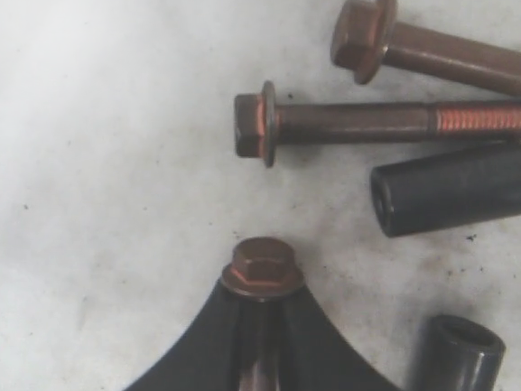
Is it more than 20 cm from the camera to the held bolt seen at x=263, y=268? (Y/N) N
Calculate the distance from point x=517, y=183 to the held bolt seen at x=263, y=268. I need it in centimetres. 6.0 cm
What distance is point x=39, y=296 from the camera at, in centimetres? 12.8 cm
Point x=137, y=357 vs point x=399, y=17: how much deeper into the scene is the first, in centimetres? 2.2 cm
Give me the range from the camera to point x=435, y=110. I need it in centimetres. 10.4 cm
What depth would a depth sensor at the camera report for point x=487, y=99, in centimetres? 11.2 cm
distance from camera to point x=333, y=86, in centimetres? 11.3 cm
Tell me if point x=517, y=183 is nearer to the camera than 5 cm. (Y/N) N
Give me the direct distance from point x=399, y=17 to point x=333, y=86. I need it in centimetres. 2.2 cm
